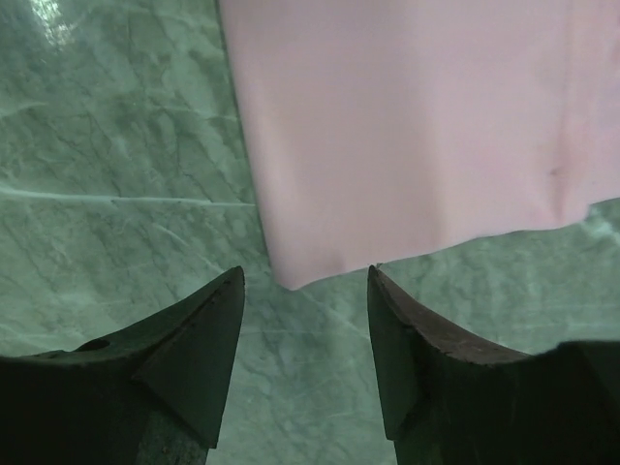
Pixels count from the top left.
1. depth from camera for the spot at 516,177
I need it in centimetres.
22.0 cm
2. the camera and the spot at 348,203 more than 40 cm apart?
no
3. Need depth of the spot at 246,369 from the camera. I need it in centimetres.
22.2 cm
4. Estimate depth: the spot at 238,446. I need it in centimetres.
24.4 cm
